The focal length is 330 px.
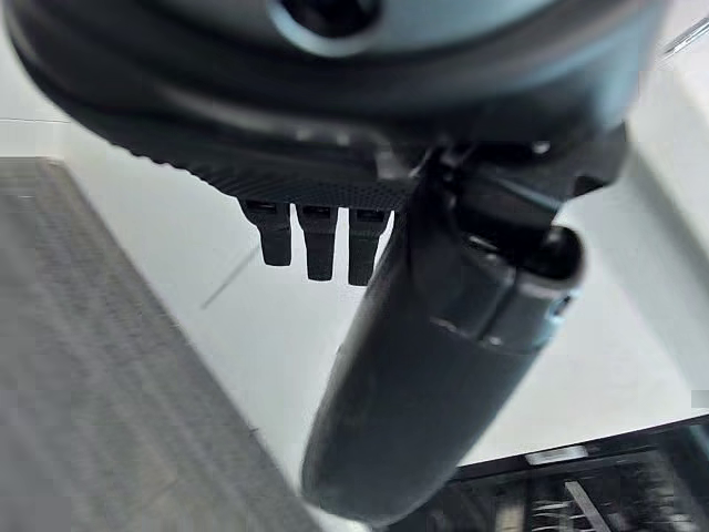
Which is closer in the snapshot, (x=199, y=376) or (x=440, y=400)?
(x=440, y=400)

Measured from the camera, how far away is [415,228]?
0.198 ft

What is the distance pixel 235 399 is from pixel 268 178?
722 mm

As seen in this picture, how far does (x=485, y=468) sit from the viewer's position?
1.397ft

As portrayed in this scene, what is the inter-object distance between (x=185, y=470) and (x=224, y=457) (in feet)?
0.229

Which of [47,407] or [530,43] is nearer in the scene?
[530,43]

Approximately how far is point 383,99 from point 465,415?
0.061 m

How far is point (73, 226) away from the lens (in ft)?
2.224

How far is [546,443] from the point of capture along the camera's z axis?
361 mm

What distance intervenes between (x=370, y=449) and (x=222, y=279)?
0.552 m

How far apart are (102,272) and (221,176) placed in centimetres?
78.5

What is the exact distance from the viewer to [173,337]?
70.6 centimetres

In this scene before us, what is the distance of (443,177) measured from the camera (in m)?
0.057

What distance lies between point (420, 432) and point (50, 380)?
718mm

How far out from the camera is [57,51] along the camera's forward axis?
0.047 m

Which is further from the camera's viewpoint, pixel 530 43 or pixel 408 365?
pixel 408 365

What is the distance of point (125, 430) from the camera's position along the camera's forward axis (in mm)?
583

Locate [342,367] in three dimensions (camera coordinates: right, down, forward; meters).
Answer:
(-0.006, 0.021, 0.078)

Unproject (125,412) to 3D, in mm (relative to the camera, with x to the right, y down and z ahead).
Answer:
(-428, 236, 593)

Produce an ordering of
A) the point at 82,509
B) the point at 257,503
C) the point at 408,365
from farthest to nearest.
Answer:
the point at 257,503
the point at 82,509
the point at 408,365

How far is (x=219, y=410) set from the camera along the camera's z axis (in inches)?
27.46

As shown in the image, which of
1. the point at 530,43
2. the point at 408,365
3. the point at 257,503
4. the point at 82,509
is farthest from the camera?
the point at 257,503

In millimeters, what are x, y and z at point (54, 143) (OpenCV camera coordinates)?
(-625, -268, 666)
